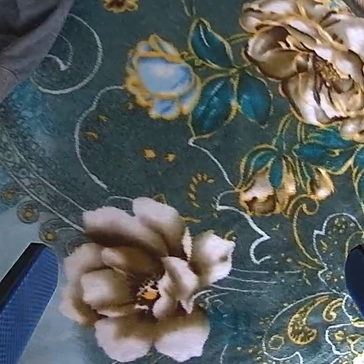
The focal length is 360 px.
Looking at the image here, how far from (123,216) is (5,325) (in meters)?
0.246

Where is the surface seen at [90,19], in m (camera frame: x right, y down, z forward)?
(-0.096, -0.164, 0.328)

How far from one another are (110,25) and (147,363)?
1.115 ft

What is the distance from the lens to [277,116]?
0.347 metres

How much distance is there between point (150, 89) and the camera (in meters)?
0.333

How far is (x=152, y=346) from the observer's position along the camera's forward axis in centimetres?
32.1

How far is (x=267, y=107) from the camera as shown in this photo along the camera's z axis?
1.135 feet

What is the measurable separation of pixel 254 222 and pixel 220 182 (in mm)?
52

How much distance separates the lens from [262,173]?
342 millimetres

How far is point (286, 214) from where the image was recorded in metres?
0.343

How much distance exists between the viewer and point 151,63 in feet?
1.097

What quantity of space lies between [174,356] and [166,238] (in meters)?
0.121

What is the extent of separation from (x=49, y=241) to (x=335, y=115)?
319mm

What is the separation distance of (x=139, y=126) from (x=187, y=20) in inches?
4.88

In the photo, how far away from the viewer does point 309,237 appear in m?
0.344

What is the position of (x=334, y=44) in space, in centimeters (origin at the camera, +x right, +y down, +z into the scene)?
(17.5, -15.5, 36.0)

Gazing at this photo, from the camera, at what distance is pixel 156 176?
0.330 m

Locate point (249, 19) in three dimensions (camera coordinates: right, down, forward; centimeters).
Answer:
(7.3, -17.4, 34.9)
